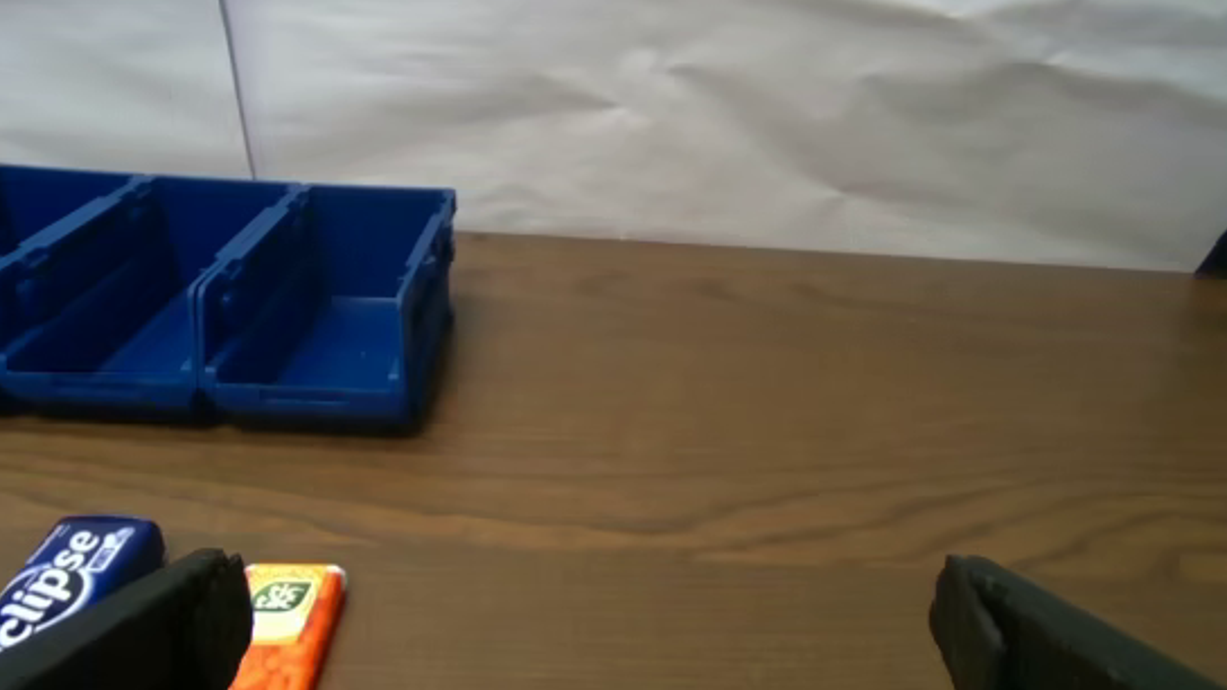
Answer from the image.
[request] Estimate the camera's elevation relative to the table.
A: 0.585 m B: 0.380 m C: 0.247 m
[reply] C
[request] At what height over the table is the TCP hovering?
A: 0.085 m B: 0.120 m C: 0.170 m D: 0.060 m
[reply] C
